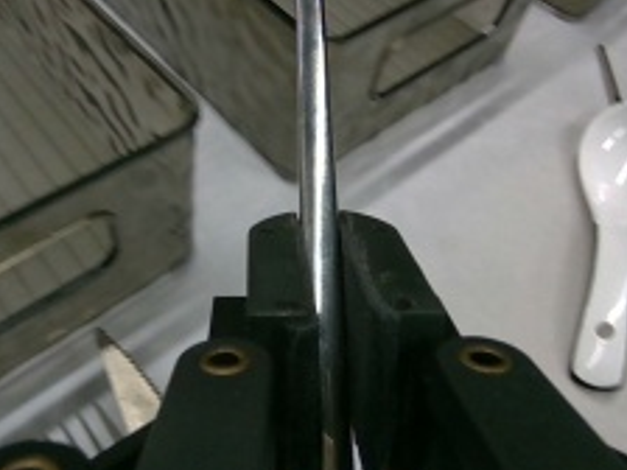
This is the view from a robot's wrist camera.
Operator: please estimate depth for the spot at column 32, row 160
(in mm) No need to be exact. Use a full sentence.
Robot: Measured from the camera, the spot at column 32, row 160 is 241 mm away.
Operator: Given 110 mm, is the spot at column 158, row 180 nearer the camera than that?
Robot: no
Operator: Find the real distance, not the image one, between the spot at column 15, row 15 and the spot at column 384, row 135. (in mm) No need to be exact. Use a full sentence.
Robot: The direct distance between the spot at column 15, row 15 and the spot at column 384, row 135 works out to 174 mm.
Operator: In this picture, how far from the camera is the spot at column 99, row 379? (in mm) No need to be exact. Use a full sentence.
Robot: Along the camera's viewing axis, the spot at column 99, row 379 is 199 mm out.
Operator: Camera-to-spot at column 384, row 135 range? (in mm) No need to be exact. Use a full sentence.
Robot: The camera sees the spot at column 384, row 135 at a depth of 279 mm.
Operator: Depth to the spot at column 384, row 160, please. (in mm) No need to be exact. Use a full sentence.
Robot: The camera depth at the spot at column 384, row 160 is 271 mm.
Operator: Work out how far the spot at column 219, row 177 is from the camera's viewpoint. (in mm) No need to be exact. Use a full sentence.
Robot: The camera depth at the spot at column 219, row 177 is 253 mm.
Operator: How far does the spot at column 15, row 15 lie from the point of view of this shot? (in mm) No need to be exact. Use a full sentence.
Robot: The spot at column 15, row 15 has a depth from the camera of 257 mm.
